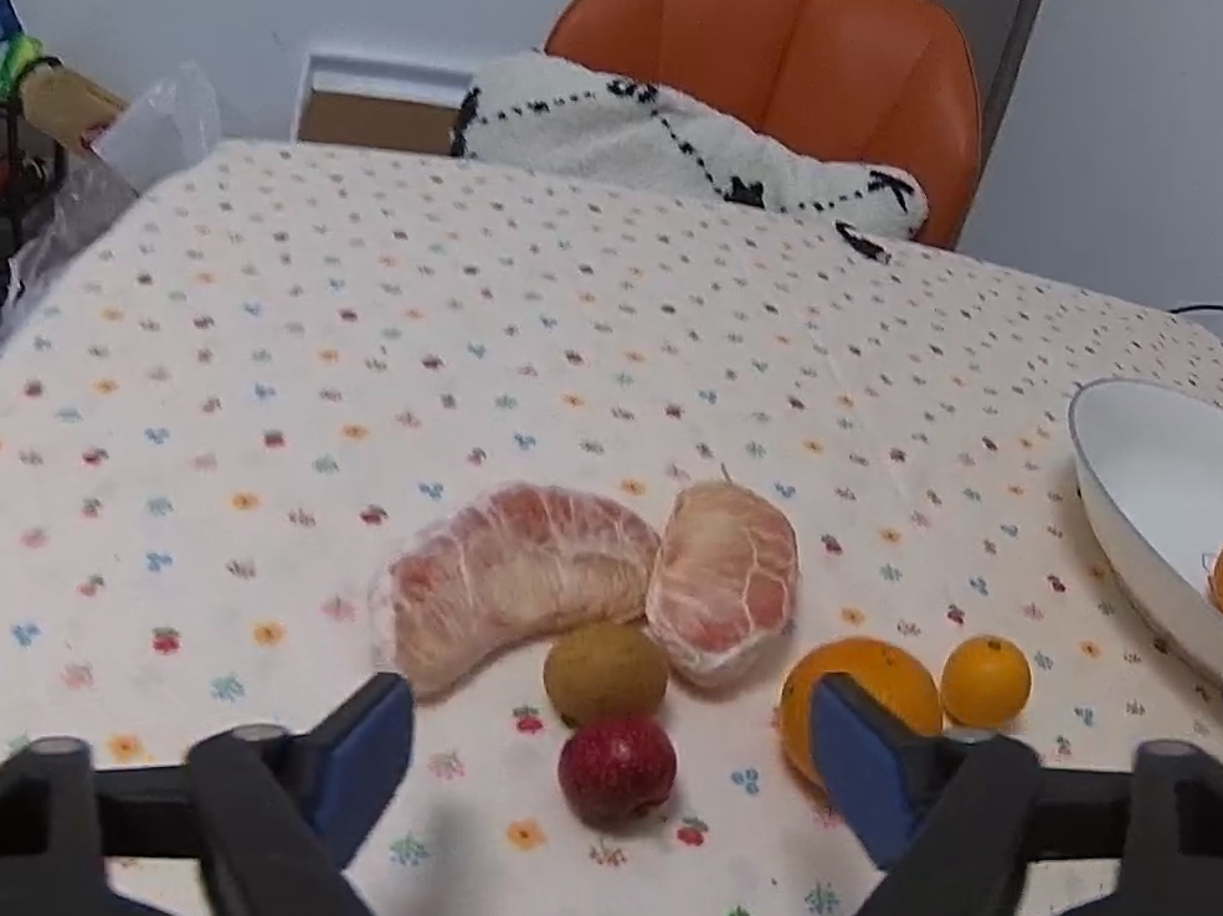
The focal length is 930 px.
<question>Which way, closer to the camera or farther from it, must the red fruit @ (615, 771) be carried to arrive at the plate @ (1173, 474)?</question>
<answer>farther</answer>
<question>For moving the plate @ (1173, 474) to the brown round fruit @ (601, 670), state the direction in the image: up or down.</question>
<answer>down</answer>
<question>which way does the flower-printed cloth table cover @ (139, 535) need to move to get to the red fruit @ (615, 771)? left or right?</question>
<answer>right</answer>
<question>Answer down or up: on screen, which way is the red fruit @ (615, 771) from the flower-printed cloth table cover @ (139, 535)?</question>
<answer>down</answer>
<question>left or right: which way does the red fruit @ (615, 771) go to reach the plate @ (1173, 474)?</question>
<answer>right</answer>
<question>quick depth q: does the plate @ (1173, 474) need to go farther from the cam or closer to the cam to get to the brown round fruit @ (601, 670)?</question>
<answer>closer</answer>
